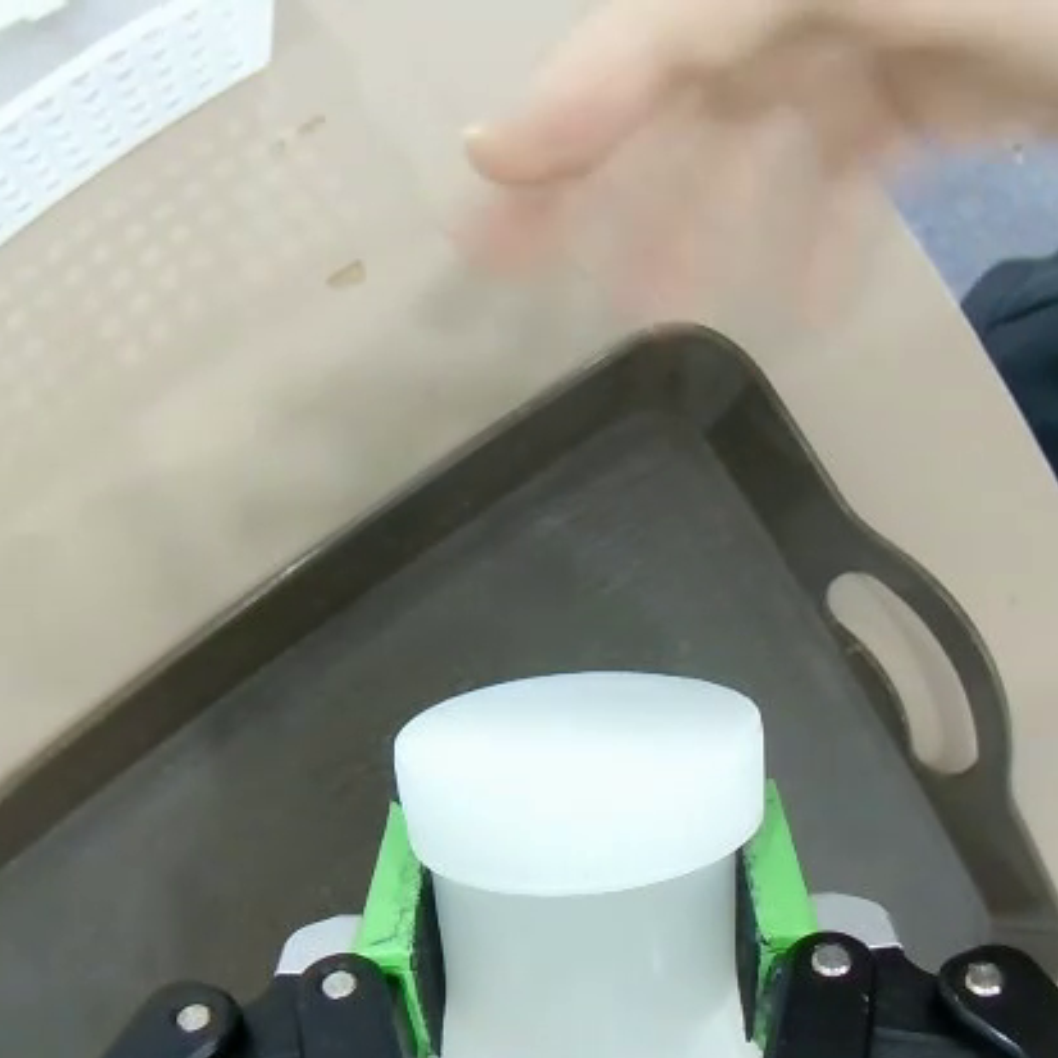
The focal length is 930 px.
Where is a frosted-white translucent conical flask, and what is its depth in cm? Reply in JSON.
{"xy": [585, 808], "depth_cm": 11.1}
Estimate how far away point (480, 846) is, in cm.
11.5
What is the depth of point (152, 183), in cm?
26.0
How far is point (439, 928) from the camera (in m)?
0.124
